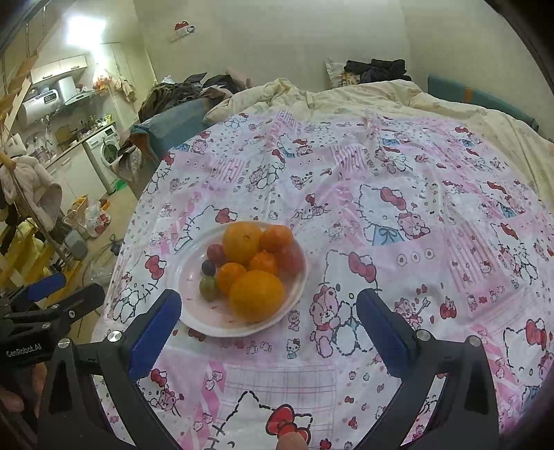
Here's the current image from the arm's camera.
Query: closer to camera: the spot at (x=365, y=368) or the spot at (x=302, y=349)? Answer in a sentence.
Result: Of the spot at (x=365, y=368) and the spot at (x=302, y=349), the one in front from the camera's view is the spot at (x=365, y=368).
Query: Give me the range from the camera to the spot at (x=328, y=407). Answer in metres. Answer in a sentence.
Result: Along the camera's viewing axis, the spot at (x=328, y=407) is 0.143 meters out.
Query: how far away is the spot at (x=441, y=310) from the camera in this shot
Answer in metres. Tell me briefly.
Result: The depth of the spot at (x=441, y=310) is 0.185 meters.
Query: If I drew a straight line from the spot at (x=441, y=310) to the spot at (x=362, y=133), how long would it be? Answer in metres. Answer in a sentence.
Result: The distance of the spot at (x=441, y=310) from the spot at (x=362, y=133) is about 0.467 meters.
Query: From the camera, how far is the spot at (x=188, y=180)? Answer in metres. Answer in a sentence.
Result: Along the camera's viewing axis, the spot at (x=188, y=180) is 0.510 meters out.
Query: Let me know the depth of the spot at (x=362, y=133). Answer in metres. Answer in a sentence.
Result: Seen from the camera, the spot at (x=362, y=133) lies at a depth of 0.485 meters.
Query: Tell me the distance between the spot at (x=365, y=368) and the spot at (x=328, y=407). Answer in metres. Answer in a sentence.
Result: The spot at (x=365, y=368) and the spot at (x=328, y=407) sit about 0.054 meters from each other.
